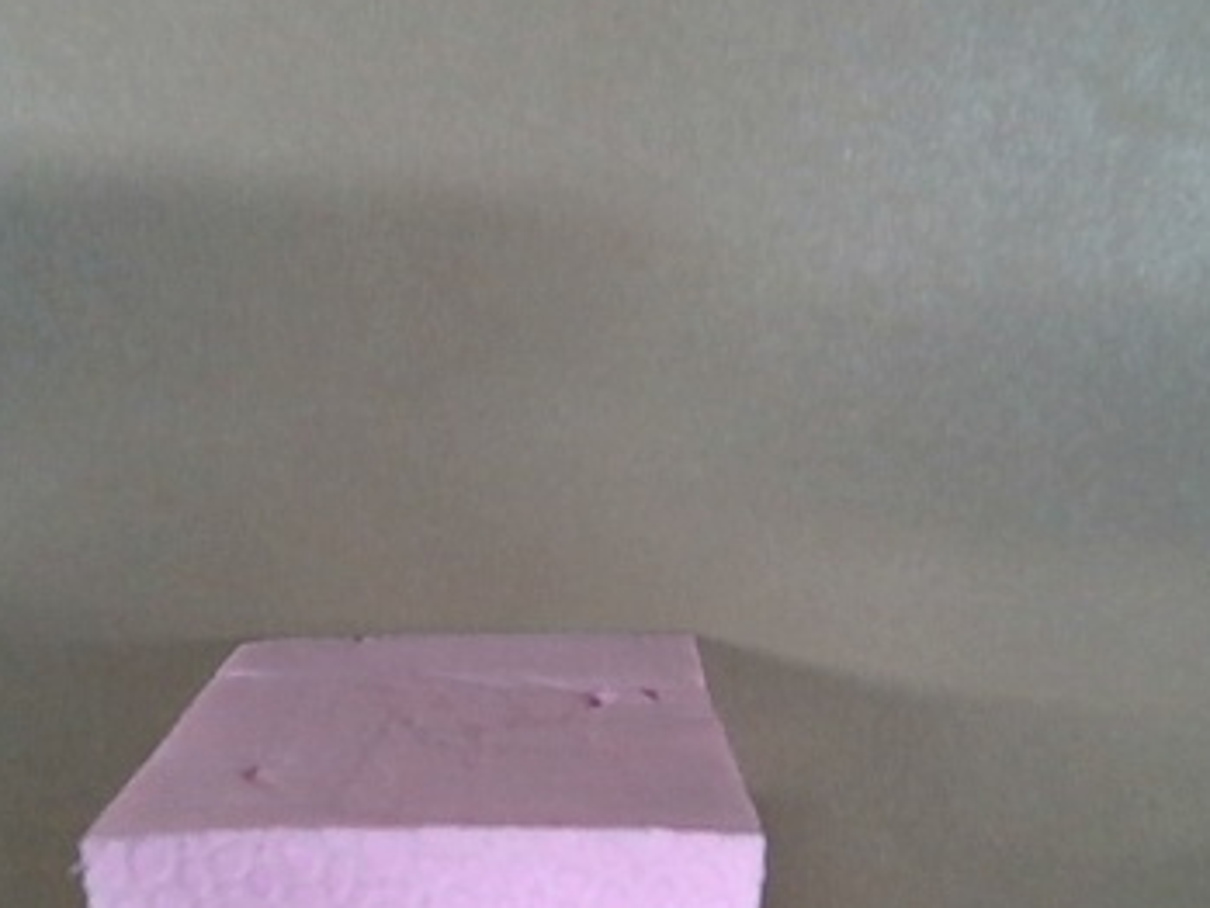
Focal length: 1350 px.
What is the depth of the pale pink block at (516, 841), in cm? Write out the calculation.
Physical size ≈ 5.9 cm
Edges: (85, 838), (761, 844)
Size in pixels = √((761 − 85)² + (844 − 838)²) = 676 px
Distance = focal length × physical size / size in pixels = 1350 × 5.9 / 676 = 11.8 cm
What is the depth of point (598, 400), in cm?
16.8
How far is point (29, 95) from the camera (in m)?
0.164
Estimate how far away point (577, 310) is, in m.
0.167
